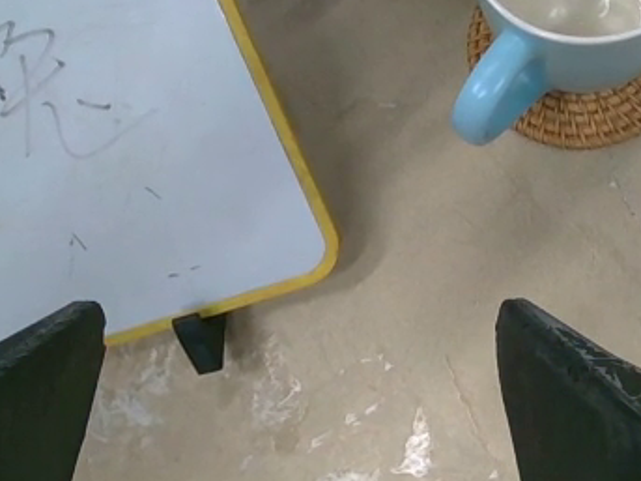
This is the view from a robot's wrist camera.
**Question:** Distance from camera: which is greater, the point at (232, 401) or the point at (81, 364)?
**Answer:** point at (232, 401)

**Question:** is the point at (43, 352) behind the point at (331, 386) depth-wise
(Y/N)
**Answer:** N.

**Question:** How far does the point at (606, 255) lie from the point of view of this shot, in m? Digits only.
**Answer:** 0.312

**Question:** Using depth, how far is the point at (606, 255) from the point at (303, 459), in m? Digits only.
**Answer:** 0.166

